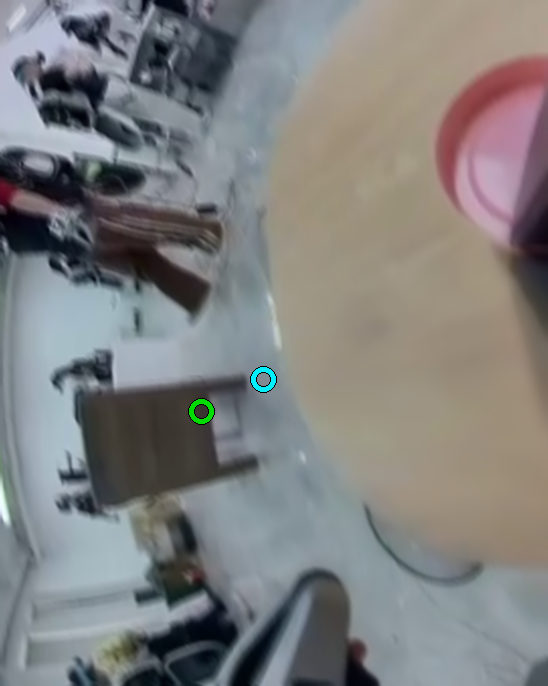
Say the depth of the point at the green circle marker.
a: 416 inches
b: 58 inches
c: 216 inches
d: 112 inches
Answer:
b
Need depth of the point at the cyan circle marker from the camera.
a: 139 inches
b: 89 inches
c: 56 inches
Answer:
c
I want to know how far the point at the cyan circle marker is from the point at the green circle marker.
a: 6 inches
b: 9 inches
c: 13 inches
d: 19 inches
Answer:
c
